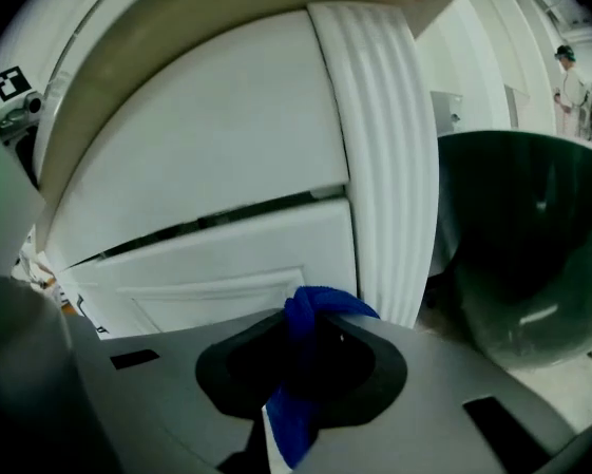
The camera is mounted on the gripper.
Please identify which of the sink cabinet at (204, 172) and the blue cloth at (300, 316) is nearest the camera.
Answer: Looks like the sink cabinet.
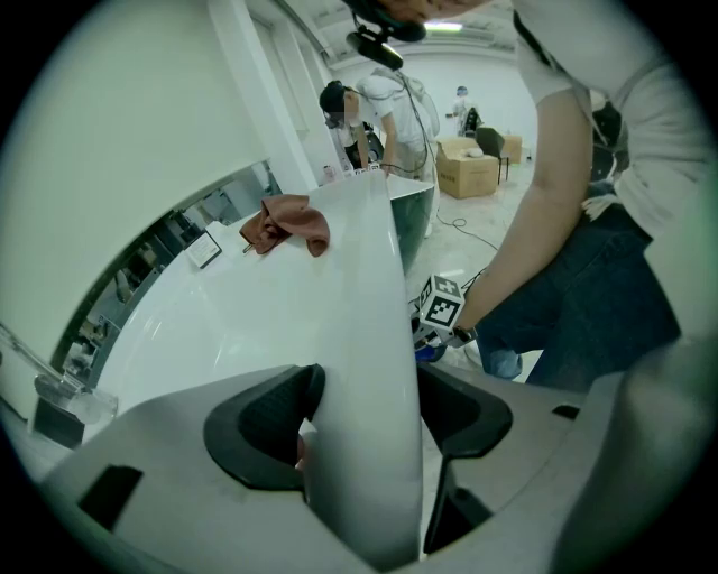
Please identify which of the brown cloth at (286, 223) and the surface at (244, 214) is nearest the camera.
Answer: Looks like the brown cloth at (286, 223).
